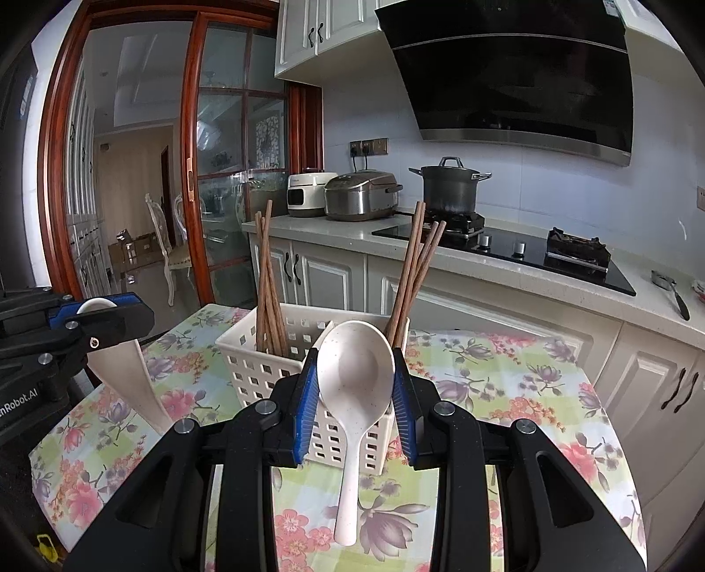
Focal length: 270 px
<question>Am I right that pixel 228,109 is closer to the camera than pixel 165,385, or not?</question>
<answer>No.</answer>
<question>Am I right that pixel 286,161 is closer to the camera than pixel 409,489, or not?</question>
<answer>No.</answer>
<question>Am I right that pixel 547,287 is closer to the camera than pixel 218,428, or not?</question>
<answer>No.</answer>
